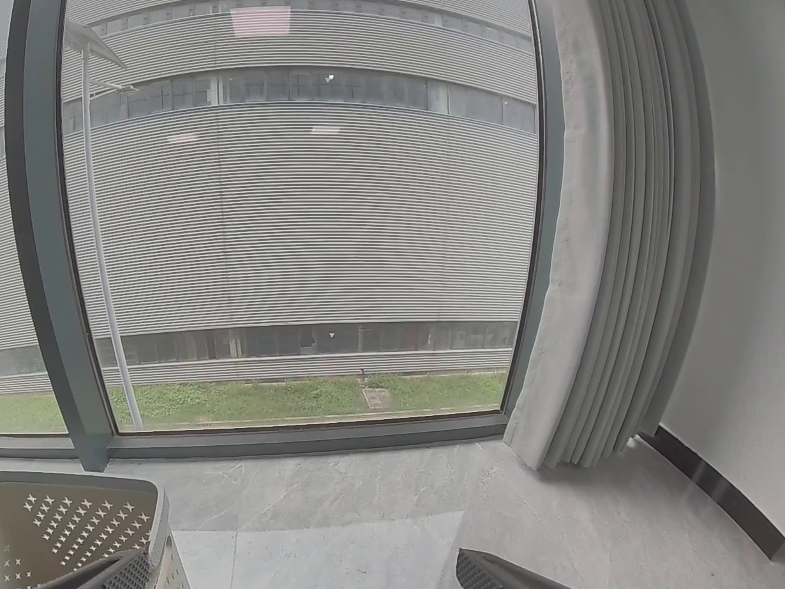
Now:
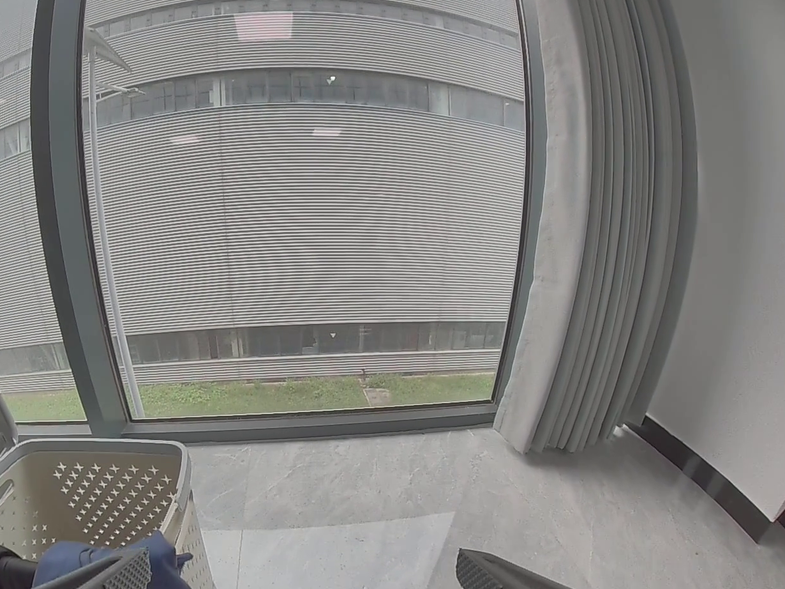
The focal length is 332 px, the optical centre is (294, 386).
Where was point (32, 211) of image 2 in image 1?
[9, 212]
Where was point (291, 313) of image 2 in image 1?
[288, 319]
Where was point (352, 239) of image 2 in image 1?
[353, 238]
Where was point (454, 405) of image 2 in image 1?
[463, 415]
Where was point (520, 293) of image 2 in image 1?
[534, 297]
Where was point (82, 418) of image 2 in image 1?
[64, 430]
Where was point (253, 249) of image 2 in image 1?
[245, 250]
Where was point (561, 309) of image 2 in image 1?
[580, 316]
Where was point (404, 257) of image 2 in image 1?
[410, 259]
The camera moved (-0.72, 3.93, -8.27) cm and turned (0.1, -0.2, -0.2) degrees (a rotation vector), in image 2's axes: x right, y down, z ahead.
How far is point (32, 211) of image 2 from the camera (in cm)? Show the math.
Same point in image 1: (9, 212)
Lens distortion: too large to triangulate
Estimated depth ≈ 80.1 cm
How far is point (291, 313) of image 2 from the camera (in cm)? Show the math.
Same point in image 1: (288, 319)
Lens distortion: small
With the camera's turn undone = (288, 319) rotated by (-0.1, 0.2, 0.2) degrees = (289, 320)
Parallax in y = 320 − 313 = 7 px, too small to triangulate
Estimated depth ≈ 104.8 cm
